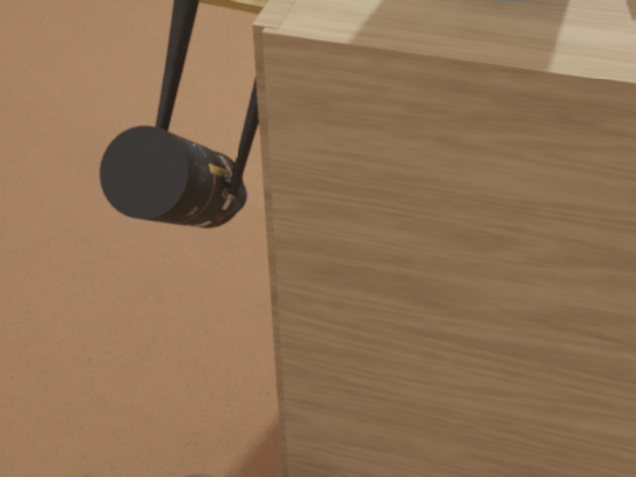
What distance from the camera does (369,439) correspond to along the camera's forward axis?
1.634 feet

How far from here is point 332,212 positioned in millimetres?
396

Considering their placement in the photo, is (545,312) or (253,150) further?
(253,150)

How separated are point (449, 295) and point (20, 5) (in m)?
1.344

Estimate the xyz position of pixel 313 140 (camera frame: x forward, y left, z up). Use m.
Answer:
(0.373, 0.002, 0.040)

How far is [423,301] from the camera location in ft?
1.366

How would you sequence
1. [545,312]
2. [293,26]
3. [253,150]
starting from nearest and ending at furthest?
[293,26]
[545,312]
[253,150]

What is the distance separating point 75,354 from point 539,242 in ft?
2.319

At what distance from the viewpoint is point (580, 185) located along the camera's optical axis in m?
0.351

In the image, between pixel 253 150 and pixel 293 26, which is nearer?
pixel 293 26

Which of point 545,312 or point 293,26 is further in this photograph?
point 545,312

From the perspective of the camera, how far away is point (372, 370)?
459 mm

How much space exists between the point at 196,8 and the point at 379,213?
0.996 feet

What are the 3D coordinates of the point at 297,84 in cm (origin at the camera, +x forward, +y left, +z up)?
(35.8, 0.8, 6.0)

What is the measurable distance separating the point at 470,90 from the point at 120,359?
0.711m

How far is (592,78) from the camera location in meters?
0.320

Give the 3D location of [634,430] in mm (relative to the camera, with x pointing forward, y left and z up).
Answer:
(433, -150, -91)

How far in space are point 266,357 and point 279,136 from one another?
61.8 cm

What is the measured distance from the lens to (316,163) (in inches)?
15.00

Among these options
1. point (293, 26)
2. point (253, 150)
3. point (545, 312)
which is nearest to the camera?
point (293, 26)

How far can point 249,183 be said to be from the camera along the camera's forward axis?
1.190m

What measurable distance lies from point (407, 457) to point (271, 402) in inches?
17.34

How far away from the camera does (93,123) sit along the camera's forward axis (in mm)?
1294
